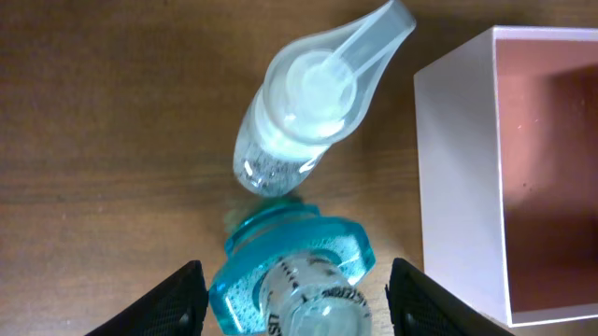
farther one between pixel (223, 115) and pixel (476, 230): pixel (223, 115)
pixel (109, 119) camera range (inches): 9.5
range pixel (553, 183) to pixel (166, 190) (inches): 14.5
pixel (438, 46) camera distance (inches): 11.3
